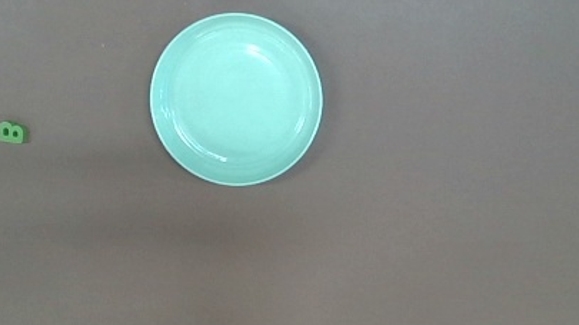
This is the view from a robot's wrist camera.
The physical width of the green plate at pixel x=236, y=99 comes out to 19.7 cm.
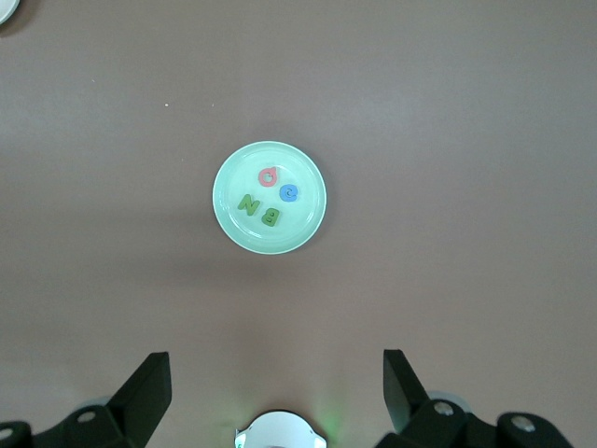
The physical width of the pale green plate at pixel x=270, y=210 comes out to 19.7 cm.
